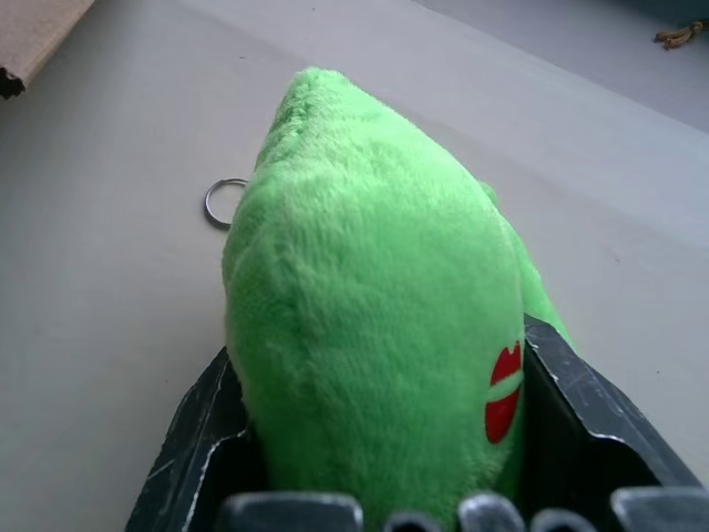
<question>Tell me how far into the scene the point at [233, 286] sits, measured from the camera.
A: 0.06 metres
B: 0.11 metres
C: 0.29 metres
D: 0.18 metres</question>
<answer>A</answer>
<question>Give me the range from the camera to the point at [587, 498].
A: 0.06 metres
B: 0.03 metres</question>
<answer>A</answer>
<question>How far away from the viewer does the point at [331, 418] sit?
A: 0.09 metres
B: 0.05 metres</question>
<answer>B</answer>
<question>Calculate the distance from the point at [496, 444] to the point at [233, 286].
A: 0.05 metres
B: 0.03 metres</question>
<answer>A</answer>
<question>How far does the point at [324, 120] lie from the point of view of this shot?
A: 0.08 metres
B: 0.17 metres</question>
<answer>A</answer>
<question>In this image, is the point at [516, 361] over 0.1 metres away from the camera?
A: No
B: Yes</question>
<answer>A</answer>
